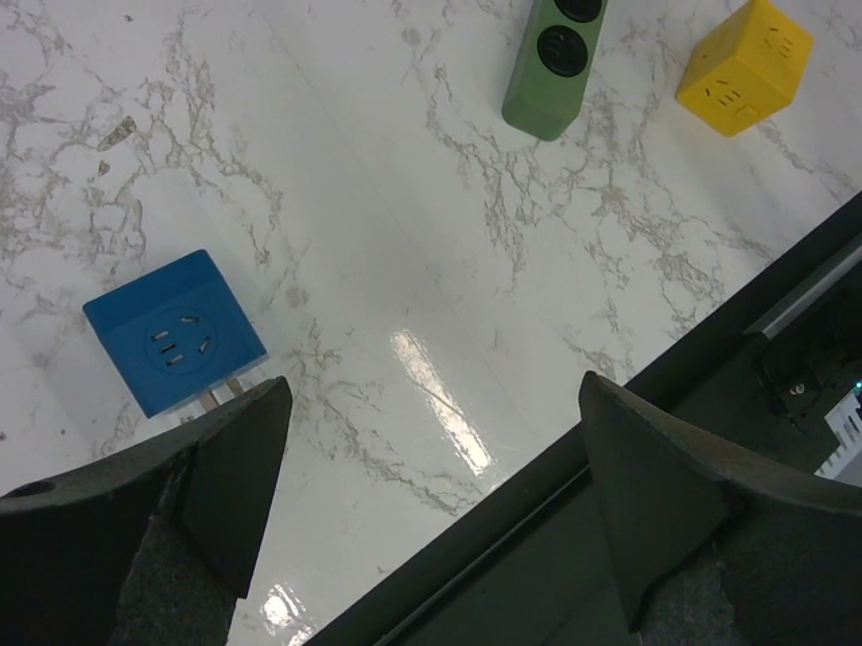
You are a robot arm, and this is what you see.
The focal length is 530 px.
<question>Measure the sideways offset of the green power strip near <543, 101> from the jaws. (in centimeters) A rough figure will do. Number only. Positive means right.</question>
<answer>7</answer>
<question>would 20 cm of forward travel leave the gripper short of the green power strip near <543, 101></question>
<answer>Yes</answer>
<question>Is the blue cube plug near <175, 333> positioned less than 20 cm from the arm's fingertips?</question>
<answer>Yes</answer>
